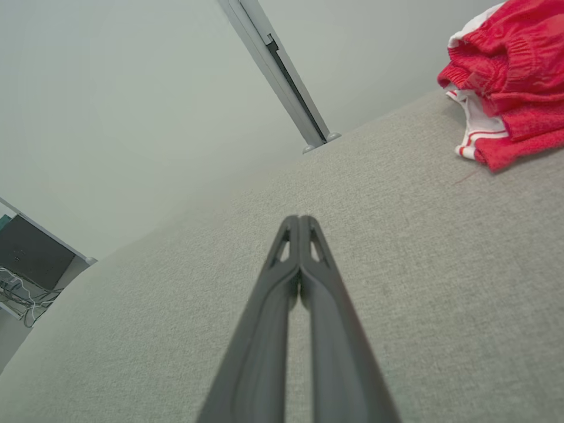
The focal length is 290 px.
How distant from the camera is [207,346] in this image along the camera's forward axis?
0.25m

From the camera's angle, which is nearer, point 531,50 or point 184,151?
point 531,50

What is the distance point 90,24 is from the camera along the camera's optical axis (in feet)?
1.96

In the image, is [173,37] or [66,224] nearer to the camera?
[173,37]

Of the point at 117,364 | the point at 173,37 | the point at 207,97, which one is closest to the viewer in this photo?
the point at 117,364

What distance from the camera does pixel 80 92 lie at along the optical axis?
2.285ft

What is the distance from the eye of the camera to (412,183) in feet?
0.81

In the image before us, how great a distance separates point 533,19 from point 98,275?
0.71m

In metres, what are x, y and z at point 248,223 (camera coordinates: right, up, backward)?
(-0.041, -0.014, -0.356)

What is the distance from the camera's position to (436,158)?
251 mm

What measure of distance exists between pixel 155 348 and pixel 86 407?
0.305ft

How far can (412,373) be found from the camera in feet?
0.50

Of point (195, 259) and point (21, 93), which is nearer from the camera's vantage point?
point (195, 259)

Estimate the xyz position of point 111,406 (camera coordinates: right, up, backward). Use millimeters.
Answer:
(-157, -179, -269)

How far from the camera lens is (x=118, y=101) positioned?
0.70 m

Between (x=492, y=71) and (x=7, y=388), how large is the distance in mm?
714

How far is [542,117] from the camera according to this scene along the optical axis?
0.18 metres

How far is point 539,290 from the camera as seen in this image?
0.464 ft

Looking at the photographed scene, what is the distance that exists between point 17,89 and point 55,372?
2.283 feet

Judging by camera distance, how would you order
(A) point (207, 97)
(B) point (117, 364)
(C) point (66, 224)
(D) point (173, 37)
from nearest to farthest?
(B) point (117, 364), (D) point (173, 37), (A) point (207, 97), (C) point (66, 224)

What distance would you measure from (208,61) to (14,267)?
196.4cm

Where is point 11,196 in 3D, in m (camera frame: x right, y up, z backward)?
(-0.870, 0.048, -0.951)

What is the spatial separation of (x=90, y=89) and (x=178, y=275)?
1.926 ft
